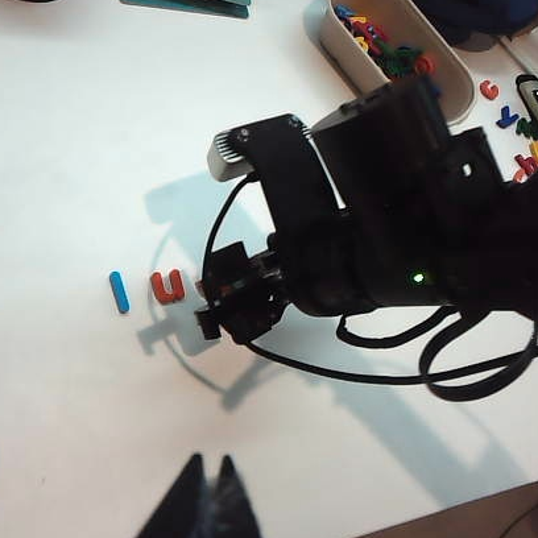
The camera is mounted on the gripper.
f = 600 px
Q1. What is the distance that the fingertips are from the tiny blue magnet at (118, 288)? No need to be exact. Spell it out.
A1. three hundred fifty-six millimetres

